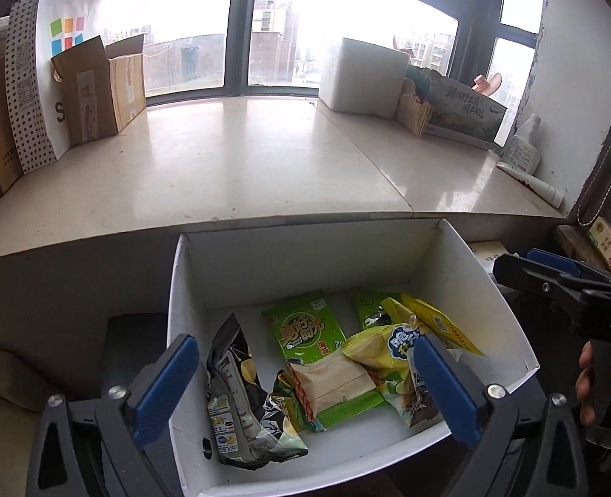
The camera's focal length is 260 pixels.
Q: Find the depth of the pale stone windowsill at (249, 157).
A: Looks like 311 millimeters.
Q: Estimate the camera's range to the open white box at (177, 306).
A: I'd say 171 millimeters.
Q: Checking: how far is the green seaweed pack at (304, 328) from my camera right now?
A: 273 millimeters.
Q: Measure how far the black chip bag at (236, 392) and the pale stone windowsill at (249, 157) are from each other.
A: About 264 millimeters.
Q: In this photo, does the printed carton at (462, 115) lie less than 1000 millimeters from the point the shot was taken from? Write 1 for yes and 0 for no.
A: 1
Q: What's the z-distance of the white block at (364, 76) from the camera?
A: Close to 474 millimeters.
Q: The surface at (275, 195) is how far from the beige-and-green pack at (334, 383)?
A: roughly 187 millimeters
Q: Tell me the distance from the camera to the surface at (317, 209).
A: 244 millimeters or so.
